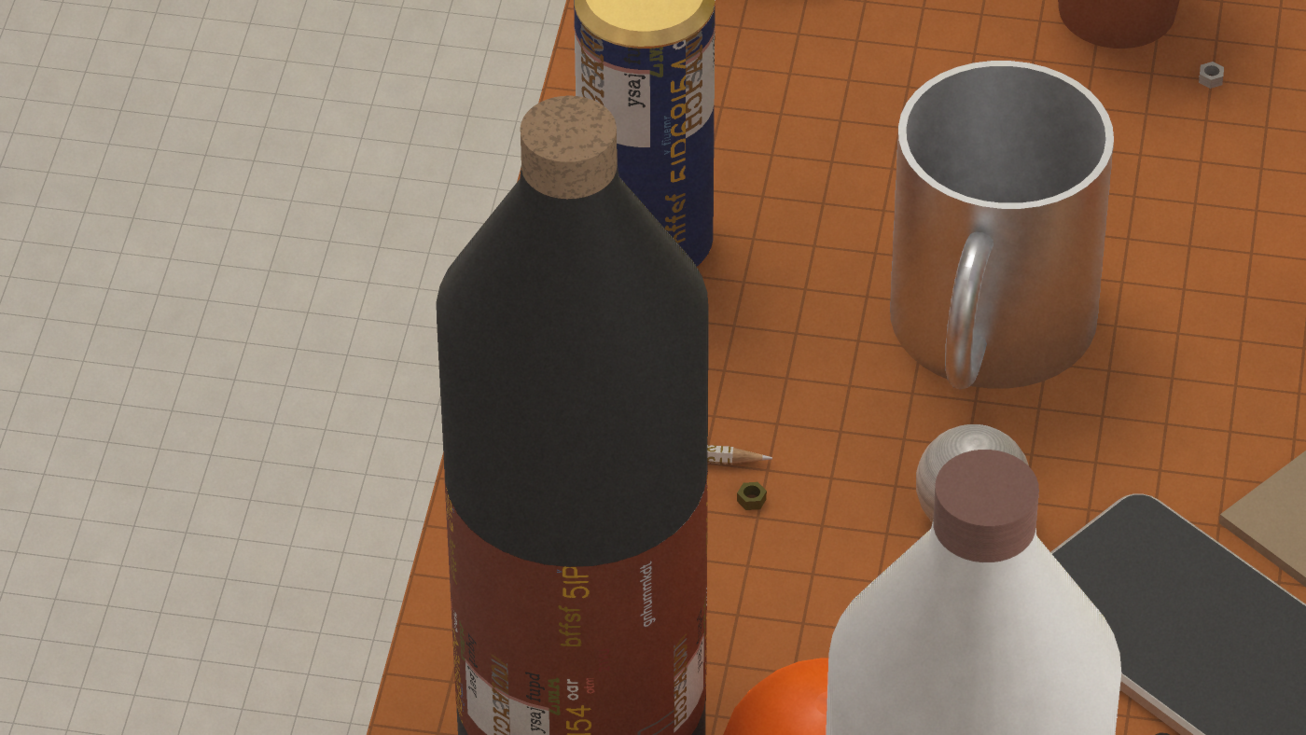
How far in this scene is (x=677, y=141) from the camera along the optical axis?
182.6 cm

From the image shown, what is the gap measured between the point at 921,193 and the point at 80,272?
1166 millimetres

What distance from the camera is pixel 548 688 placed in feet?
5.321

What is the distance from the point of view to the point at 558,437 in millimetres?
1531

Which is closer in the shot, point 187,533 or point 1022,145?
point 1022,145

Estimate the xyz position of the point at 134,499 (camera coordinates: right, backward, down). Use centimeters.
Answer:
(-29.6, -274.4, 7.5)

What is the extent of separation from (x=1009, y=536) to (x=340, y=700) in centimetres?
129.3

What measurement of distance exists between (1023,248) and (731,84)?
0.706 ft

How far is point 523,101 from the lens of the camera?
297.3cm

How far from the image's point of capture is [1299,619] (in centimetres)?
175.2

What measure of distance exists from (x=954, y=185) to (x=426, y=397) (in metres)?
0.966

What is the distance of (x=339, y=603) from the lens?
268.9 centimetres

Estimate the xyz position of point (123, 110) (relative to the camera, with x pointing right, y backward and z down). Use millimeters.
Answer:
(-327, -2968, -159)

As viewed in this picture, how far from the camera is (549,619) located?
5.236 ft

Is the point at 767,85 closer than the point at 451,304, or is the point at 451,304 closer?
the point at 451,304

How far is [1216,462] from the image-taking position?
181.7cm

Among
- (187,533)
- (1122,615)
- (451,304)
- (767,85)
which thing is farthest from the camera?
(187,533)
